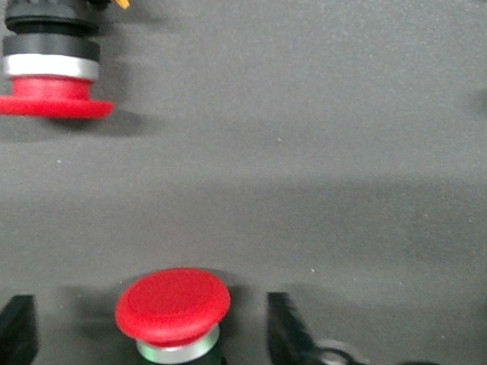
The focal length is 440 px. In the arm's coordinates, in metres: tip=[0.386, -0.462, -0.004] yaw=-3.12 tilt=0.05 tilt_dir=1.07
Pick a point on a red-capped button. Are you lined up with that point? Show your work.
Red-capped button: pixel (172, 307)
Spot straight below the gripper: (153, 325)
Offset right in the picture ≈ 0.009 m
Offset up in the picture ≈ 0.017 m
Picture right, in the arm's axes = (cos(yaw), sin(yaw)) = (cos(-3.12), sin(-3.12)) = (-1.000, -0.022)
Picture up, in the arm's axes = (-sin(yaw), cos(yaw)) = (0.022, -1.000)
Move = offset right × picture right + offset up × picture up = 0.009 × (-1.000, -0.022) + 0.017 × (0.022, -1.000) = (-0.009, -0.017) m
Goal = tip + move = (0.386, -0.462) + (-0.009, -0.017) = (0.377, -0.479) m
Distance to move = √((-0.009)² + (-0.017)²) = 0.019 m
Lined up (within 0.02 m)? 0.019 < 0.02, so yes
